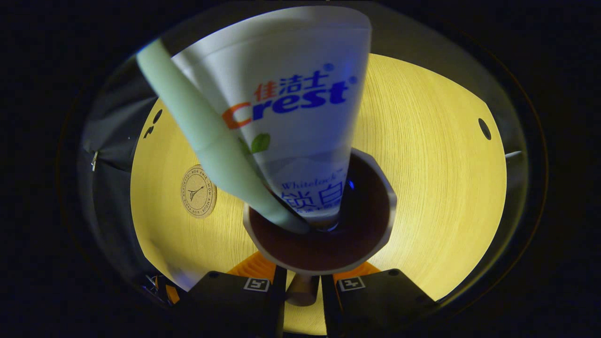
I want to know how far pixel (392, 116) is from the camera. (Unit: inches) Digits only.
6.3
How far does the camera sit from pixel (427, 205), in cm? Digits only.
13.8
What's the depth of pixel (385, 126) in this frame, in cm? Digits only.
16.1
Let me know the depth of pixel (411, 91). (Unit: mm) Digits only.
158
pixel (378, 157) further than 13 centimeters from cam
yes
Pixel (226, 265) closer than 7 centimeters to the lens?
no
